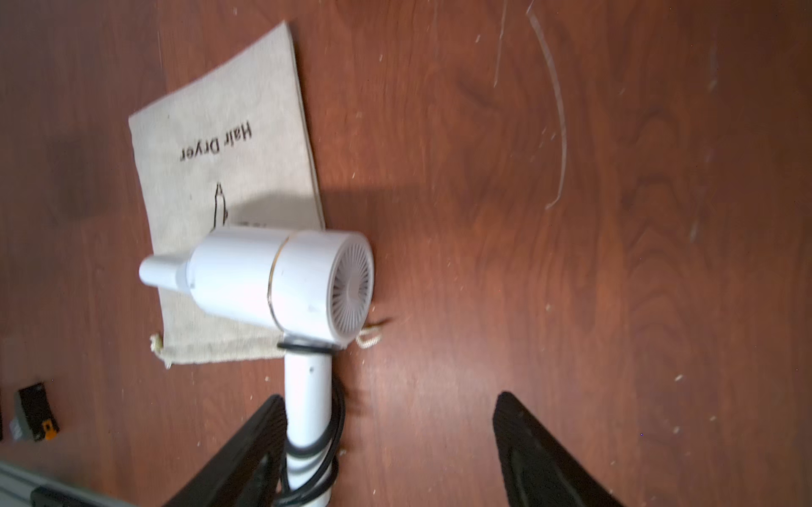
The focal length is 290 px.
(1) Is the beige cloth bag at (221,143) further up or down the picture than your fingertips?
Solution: The beige cloth bag at (221,143) is further up in the picture.
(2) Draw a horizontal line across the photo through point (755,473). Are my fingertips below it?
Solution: No.
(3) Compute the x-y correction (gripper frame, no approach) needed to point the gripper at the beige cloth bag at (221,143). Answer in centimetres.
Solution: The in-plane displacement from the gripper axis to the beige cloth bag at (221,143) amounts to 15.9 cm to the left and 5.3 cm up.
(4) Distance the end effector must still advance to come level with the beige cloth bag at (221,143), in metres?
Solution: Measured along the approach axis, the fingertips are short of the beige cloth bag at (221,143) by 0.207 m.
